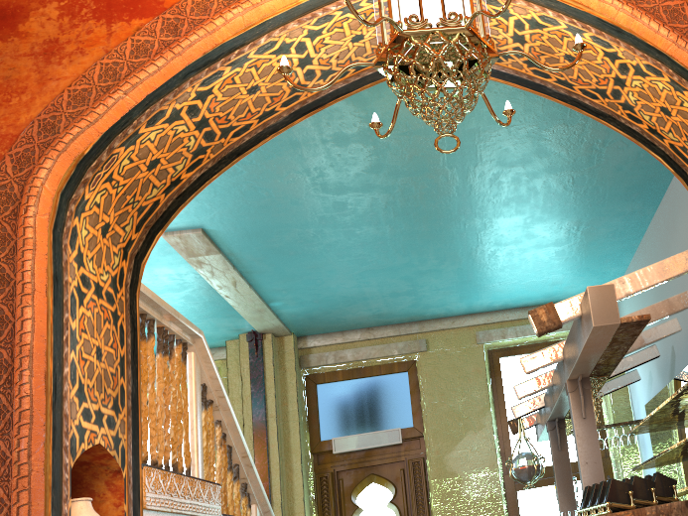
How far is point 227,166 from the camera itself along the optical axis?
5904mm

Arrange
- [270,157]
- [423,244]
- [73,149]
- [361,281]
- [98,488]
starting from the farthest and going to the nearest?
[361,281]
[423,244]
[270,157]
[98,488]
[73,149]

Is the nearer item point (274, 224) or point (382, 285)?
point (274, 224)

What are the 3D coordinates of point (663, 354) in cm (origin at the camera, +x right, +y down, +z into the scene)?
(358, 110, 916)

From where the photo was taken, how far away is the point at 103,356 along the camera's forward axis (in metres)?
5.07

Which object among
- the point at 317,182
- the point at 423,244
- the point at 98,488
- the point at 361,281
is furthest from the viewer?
the point at 361,281

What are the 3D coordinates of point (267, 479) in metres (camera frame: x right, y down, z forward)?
(-0.87, 2.78, 11.25)

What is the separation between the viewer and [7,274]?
180 inches

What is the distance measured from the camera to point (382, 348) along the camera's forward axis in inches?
478

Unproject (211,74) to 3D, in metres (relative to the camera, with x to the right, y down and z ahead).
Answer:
(-0.69, -0.99, 5.11)

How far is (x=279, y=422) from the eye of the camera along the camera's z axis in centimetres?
1170

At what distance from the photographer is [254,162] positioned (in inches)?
289

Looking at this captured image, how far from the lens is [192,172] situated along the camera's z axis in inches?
224

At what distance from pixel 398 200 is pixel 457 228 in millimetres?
1022

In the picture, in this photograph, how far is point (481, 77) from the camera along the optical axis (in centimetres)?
354

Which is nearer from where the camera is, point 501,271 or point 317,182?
point 317,182

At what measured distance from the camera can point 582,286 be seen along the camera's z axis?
1130 cm

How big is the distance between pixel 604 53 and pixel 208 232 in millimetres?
4684

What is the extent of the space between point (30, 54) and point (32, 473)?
6.96 feet

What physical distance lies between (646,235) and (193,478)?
574cm

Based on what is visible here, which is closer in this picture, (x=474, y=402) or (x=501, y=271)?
(x=501, y=271)

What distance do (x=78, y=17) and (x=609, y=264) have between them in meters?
7.25

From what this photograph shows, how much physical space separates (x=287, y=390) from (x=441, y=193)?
15.4ft
